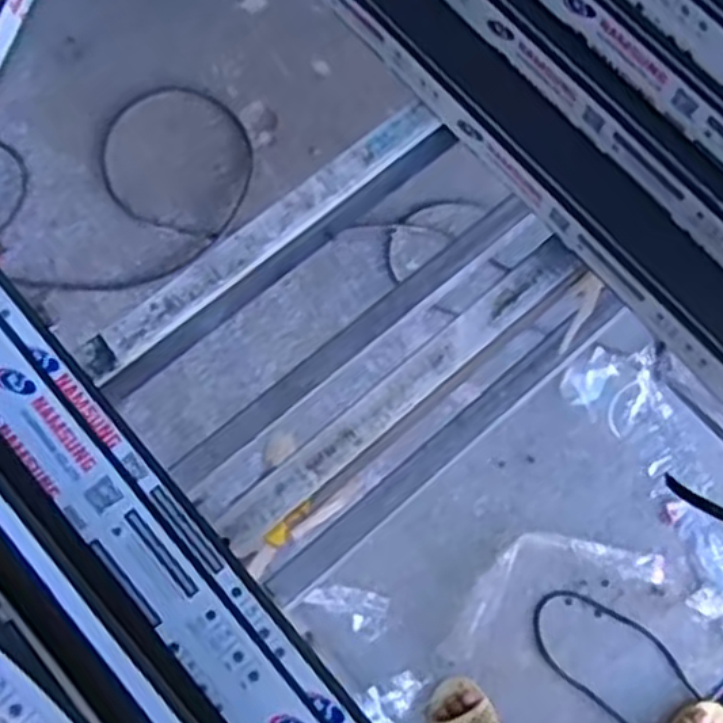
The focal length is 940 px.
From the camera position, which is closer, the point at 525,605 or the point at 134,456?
the point at 134,456

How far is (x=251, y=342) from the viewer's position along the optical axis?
1.536m

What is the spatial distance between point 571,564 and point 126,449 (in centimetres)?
91.7

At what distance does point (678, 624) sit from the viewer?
4.432 ft

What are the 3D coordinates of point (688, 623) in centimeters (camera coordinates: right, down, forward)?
(47.5, 38.0, 135.0)

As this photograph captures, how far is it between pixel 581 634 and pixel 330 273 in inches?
27.04

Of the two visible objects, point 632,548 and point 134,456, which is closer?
point 134,456

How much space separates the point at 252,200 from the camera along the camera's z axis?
1.599 meters

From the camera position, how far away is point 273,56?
1.674m

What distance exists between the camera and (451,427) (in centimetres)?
145.2

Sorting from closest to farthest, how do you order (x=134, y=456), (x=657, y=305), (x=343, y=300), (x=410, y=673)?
1. (x=134, y=456)
2. (x=657, y=305)
3. (x=410, y=673)
4. (x=343, y=300)

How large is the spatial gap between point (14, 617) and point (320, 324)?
976mm

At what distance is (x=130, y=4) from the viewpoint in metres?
1.711

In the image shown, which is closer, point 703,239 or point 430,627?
point 703,239

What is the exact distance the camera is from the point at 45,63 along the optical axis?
1668 mm

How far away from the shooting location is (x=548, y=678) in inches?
53.02

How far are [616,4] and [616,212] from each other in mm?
170

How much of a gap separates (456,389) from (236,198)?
19.58 inches

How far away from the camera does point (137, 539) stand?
62.3 cm

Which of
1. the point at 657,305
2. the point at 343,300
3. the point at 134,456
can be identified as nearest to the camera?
the point at 134,456

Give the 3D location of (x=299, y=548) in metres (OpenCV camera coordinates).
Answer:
(-0.088, 0.268, 1.357)

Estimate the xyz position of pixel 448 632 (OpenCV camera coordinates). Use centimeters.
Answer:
(12.7, 39.4, 136.7)

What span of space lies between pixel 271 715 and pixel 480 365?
93.9 centimetres
